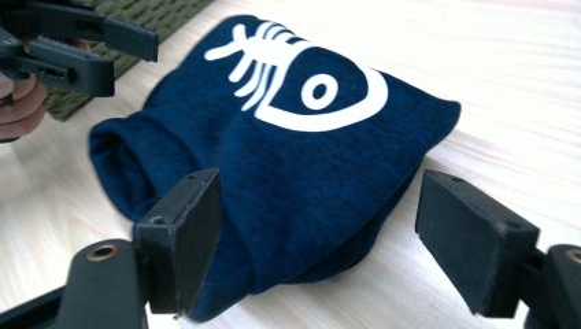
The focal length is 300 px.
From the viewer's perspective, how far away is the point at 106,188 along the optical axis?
7.22 inches

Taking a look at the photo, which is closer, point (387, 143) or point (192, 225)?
point (192, 225)

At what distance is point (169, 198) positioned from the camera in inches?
3.02

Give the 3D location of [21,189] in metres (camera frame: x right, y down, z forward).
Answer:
(-0.256, 0.024, 0.281)

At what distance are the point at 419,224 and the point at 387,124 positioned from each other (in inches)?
2.49

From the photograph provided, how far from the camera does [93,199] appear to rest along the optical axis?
0.25 m

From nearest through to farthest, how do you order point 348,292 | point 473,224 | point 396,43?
1. point 473,224
2. point 348,292
3. point 396,43

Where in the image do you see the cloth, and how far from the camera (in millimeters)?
[287,151], 156 millimeters

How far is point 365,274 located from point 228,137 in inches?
4.12

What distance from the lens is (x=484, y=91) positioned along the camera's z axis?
19.6 centimetres

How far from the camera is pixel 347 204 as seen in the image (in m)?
0.14

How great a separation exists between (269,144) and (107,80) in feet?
0.35

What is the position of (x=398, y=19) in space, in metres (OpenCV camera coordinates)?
(0.094, -0.125, 0.257)

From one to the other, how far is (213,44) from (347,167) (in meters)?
0.15

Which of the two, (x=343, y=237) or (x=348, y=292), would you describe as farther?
(x=348, y=292)

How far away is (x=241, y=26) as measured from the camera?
0.22 m

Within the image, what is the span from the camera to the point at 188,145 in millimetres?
168

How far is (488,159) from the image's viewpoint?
6.74 inches
